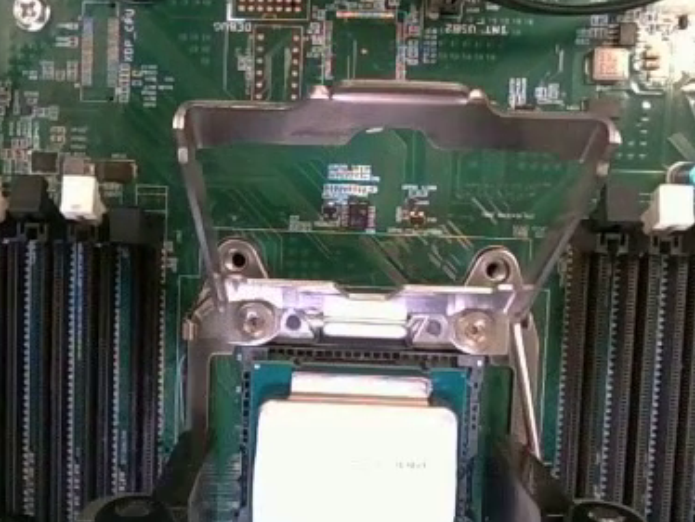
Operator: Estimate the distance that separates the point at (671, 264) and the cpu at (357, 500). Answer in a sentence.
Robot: The vector from the point at (671, 264) to the cpu at (357, 500) has a length of 8.3 centimeters.
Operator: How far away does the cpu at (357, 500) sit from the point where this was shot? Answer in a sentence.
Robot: From the viewpoint of this photo, the cpu at (357, 500) is 15.5 centimeters away.
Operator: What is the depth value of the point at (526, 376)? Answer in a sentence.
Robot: Relative to the camera, the point at (526, 376) sits at a depth of 15.6 centimeters.
